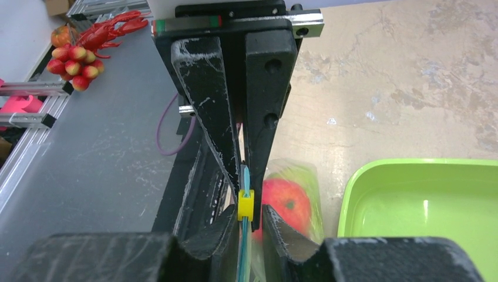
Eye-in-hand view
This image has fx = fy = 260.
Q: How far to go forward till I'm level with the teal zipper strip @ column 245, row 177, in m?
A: Approximately 0.011 m.
